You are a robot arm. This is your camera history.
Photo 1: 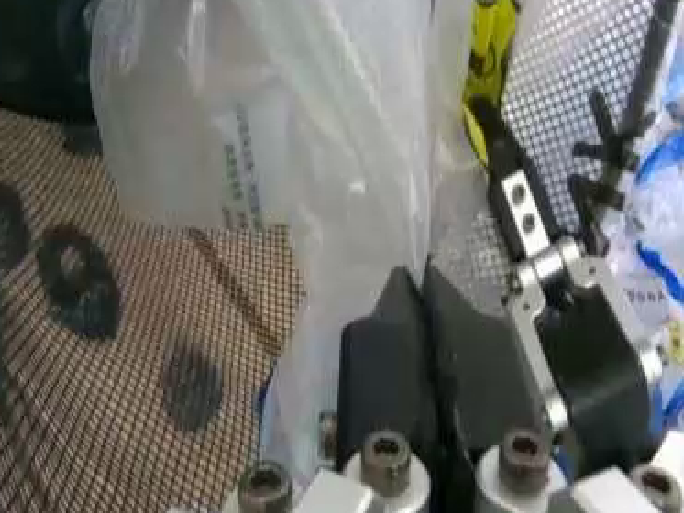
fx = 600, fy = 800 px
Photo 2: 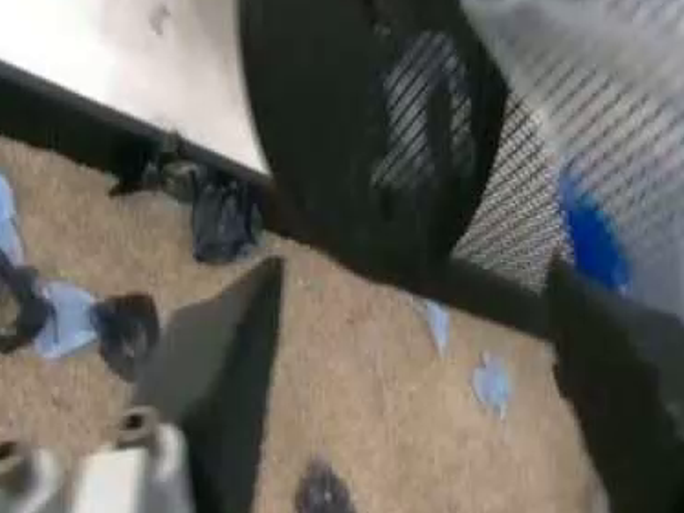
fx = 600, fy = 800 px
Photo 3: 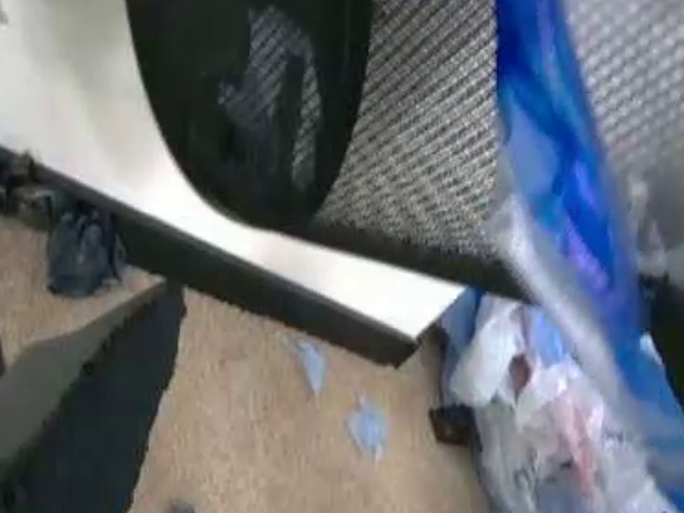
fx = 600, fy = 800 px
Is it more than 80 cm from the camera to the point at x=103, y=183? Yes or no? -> No
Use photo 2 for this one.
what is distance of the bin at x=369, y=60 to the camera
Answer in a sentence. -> That's 29.1 cm.
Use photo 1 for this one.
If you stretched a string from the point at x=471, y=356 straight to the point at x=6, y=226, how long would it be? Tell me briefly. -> Somewhere around 48.8 cm.
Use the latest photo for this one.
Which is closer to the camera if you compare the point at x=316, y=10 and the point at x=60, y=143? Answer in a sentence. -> That's the point at x=316, y=10.
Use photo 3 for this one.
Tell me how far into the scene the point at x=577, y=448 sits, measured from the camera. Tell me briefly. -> Close to 84.0 cm.
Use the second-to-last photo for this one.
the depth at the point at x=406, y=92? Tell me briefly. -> Around 30.9 cm.
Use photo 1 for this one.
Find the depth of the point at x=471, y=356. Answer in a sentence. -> It's roughly 11.1 cm from the lens.
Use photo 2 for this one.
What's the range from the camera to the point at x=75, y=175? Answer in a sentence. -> The depth is 49.0 cm.
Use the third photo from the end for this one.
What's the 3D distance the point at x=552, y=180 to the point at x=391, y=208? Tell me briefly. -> Approximately 12.3 cm.
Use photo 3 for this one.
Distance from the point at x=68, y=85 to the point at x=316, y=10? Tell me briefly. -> About 23.3 cm.
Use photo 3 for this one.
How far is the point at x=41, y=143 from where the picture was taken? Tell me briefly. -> Approximately 48.2 cm.
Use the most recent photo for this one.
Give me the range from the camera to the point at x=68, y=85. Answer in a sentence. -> The point at x=68, y=85 sits about 45.9 cm away.
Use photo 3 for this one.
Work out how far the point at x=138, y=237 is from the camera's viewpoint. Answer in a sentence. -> It's roughly 56.1 cm from the lens.
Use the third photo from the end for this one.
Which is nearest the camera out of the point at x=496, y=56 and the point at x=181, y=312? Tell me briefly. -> Looks like the point at x=496, y=56.
